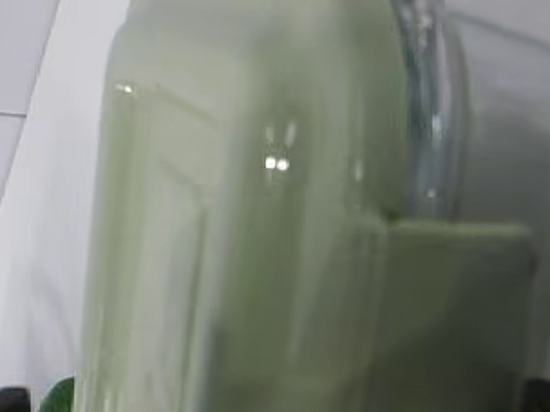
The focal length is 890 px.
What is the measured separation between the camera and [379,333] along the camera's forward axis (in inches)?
3.64

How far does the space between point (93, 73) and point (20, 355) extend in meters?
0.244

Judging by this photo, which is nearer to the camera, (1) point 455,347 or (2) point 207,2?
(1) point 455,347

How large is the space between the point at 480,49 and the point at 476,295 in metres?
0.072

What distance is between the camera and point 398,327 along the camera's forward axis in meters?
0.093

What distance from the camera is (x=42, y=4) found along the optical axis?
0.534m

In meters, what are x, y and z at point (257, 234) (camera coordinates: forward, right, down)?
(0.096, -0.002, 0.003)

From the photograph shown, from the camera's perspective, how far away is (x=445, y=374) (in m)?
0.098

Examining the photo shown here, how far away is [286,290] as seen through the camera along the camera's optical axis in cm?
9.5

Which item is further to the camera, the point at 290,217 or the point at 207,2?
the point at 207,2

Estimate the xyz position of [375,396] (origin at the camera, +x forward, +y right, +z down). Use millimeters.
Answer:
(94, 11, 20)

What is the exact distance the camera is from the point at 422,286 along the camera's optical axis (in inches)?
3.67

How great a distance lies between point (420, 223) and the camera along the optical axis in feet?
0.303

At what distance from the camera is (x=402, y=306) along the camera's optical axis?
0.093 m

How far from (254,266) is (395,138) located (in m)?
0.020

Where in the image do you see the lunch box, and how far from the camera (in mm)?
(274, 210), 95 mm
